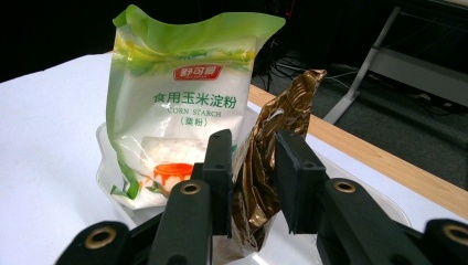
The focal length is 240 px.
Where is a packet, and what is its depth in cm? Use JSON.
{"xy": [182, 64], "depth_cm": 17.8}
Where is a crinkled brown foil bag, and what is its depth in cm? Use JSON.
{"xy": [285, 113], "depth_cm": 10.6}
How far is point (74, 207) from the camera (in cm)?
24.5
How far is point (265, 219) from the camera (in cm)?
9.5
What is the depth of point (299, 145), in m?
0.09
